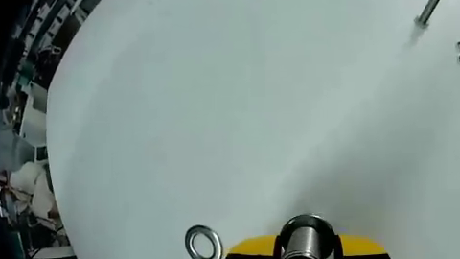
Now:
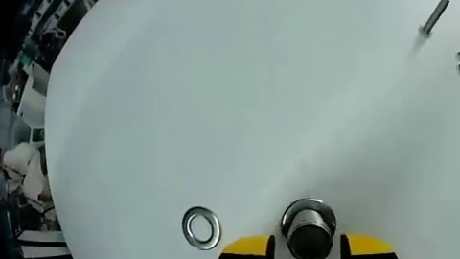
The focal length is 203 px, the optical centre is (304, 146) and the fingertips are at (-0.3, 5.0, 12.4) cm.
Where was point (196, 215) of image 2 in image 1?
[197, 234]
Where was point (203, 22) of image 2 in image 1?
[192, 29]
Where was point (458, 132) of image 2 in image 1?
out of view
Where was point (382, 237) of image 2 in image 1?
[377, 238]
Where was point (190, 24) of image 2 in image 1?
[179, 32]
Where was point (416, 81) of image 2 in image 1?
[414, 76]
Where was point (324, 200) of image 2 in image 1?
[321, 209]
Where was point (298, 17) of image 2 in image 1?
[286, 16]
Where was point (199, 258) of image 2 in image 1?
out of view
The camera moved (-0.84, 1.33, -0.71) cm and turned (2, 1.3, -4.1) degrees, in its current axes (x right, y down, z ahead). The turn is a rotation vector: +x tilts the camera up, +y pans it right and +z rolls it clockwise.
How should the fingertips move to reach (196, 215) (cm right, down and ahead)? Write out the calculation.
Match in image 1: (197, 234)
Lens distortion: too large to triangulate
Depth ≈ 14.3 cm
Right of the camera ≈ -8.9 cm
Down from the camera ≈ 5.7 cm
From the fingertips = (right, down, depth) − fingertips = (-8.9, 5.7, 14.3) − (-0.3, 5.0, 12.4) = (-8.6, 0.7, 1.9) cm
Between the fingers? no
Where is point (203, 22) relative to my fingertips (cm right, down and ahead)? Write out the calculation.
Match in image 1: (192, 29)
Lens distortion: too large to triangulate
Depth ≈ 18.9 cm
Right of the camera ≈ -12.1 cm
Down from the camera ≈ -14.8 cm
From the fingertips = (right, down, depth) − fingertips = (-12.1, -14.8, 18.9) − (-0.3, 5.0, 12.4) = (-11.8, -19.8, 6.5) cm
Between the fingers? no
